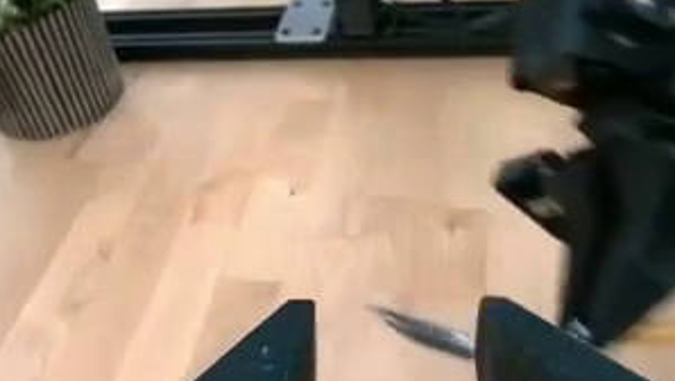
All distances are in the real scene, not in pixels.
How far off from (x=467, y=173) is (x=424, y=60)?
0.544 feet

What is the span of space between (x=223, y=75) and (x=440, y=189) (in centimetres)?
27.0

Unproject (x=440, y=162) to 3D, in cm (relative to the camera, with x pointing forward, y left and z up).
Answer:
(59.0, -8.2, 2.2)

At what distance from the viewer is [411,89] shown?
66.5 cm

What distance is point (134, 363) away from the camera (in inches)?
18.88

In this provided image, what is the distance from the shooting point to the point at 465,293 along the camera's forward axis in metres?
0.489

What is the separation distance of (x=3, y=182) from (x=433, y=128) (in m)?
0.377

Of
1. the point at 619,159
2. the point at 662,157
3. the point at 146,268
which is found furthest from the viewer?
the point at 146,268

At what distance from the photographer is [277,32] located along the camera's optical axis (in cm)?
72.7

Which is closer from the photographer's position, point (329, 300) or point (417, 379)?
point (417, 379)

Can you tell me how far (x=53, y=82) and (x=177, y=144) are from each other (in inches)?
4.78

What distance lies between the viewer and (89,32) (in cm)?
65.4

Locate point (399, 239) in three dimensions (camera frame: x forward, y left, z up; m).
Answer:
(0.534, -0.045, -0.036)

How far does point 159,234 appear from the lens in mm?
569

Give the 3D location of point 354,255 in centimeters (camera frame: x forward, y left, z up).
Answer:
(52.8, -1.2, -4.7)

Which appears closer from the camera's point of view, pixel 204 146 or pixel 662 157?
pixel 662 157

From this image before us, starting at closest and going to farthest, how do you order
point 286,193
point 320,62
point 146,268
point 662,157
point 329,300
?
point 662,157 → point 329,300 → point 146,268 → point 286,193 → point 320,62

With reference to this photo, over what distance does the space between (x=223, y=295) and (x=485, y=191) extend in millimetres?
211

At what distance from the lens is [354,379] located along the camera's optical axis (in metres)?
0.451

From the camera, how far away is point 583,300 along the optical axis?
299 millimetres

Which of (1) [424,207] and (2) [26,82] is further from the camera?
(2) [26,82]

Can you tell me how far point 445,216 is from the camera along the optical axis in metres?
0.544

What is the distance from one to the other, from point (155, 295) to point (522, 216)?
0.270 m
